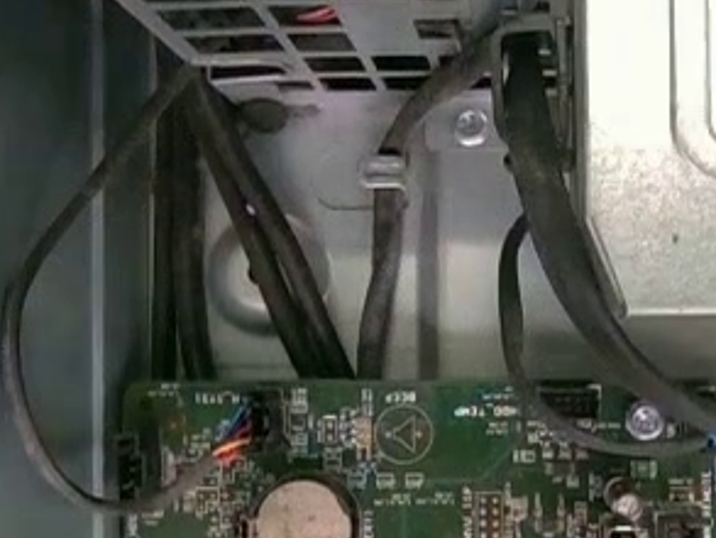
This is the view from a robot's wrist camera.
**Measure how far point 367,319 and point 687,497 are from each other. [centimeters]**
8.0

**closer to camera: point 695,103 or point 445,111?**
point 695,103

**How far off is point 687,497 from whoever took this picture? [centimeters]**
19.1

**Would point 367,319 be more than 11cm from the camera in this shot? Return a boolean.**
True

